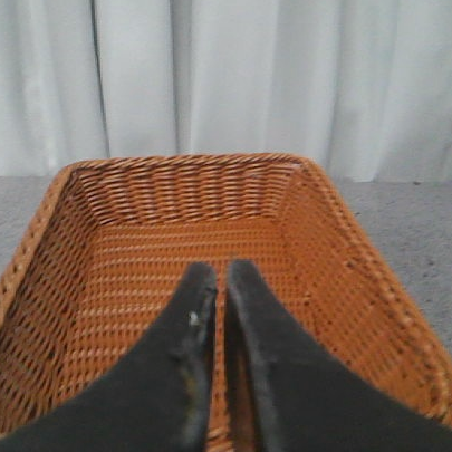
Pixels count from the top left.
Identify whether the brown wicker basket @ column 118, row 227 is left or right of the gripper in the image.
Looks like left.
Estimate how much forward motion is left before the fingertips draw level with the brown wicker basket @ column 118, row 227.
The brown wicker basket @ column 118, row 227 is 0.36 m ahead.
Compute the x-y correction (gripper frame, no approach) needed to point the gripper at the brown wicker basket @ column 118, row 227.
It's 0.09 m left and 0.16 m down.
